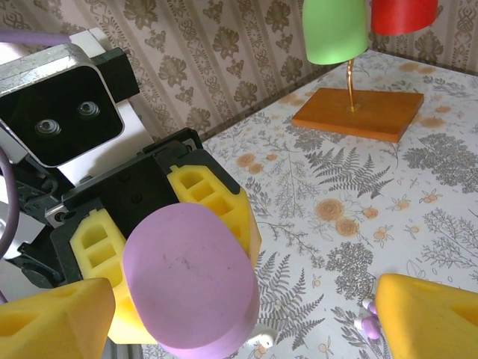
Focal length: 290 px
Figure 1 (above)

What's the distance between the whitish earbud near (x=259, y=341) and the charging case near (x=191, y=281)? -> 28.4 centimeters
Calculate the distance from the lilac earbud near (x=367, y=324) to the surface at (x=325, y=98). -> 45.4 centimeters
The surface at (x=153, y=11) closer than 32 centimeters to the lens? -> No
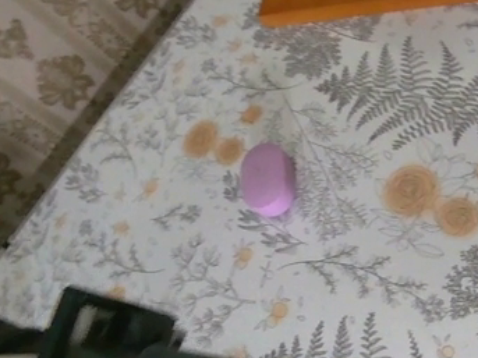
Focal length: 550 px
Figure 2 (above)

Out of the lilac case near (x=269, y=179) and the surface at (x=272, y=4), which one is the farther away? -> The surface at (x=272, y=4)
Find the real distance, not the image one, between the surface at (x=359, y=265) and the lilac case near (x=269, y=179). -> 9.7 centimeters
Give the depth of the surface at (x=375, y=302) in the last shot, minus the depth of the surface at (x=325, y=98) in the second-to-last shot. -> -25.6 centimeters
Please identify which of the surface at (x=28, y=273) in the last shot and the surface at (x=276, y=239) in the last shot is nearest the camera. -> The surface at (x=276, y=239) in the last shot
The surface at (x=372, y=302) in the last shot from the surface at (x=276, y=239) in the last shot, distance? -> 9.7 centimeters
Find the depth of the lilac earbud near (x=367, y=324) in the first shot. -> 30.0 centimeters
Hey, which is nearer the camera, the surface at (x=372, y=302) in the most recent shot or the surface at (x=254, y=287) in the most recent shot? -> The surface at (x=372, y=302) in the most recent shot
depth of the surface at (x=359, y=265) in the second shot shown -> 37.9 centimeters
